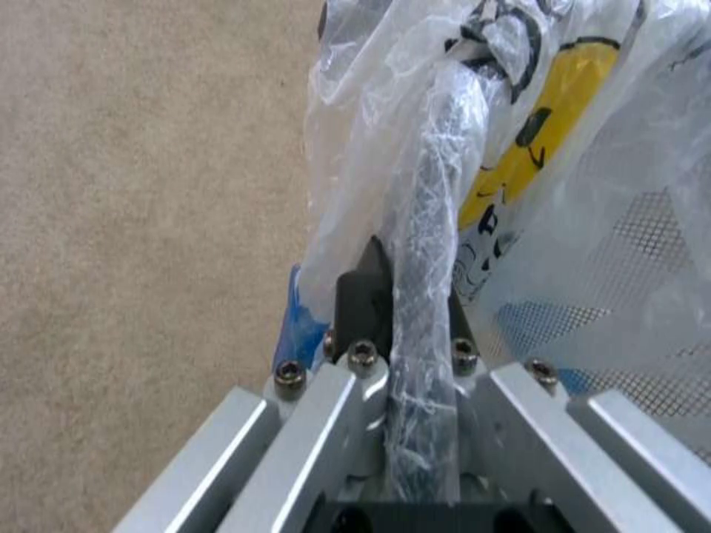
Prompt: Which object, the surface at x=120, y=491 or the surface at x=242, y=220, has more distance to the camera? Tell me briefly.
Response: My answer is the surface at x=242, y=220.

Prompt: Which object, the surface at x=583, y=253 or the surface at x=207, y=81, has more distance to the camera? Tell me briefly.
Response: My answer is the surface at x=207, y=81.

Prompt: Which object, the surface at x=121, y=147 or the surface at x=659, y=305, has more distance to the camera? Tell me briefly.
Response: My answer is the surface at x=121, y=147.

